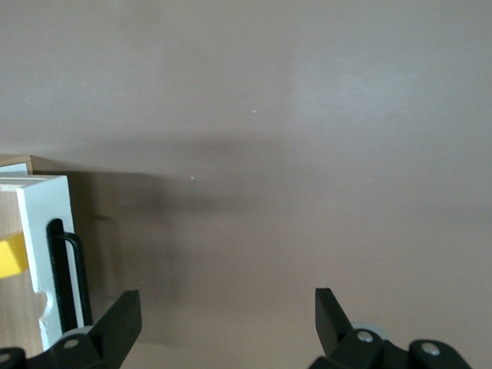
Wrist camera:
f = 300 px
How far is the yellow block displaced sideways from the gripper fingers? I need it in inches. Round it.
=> Estimate: 13 in left.
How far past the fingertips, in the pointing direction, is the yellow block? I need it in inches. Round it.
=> Looks like 10 in.
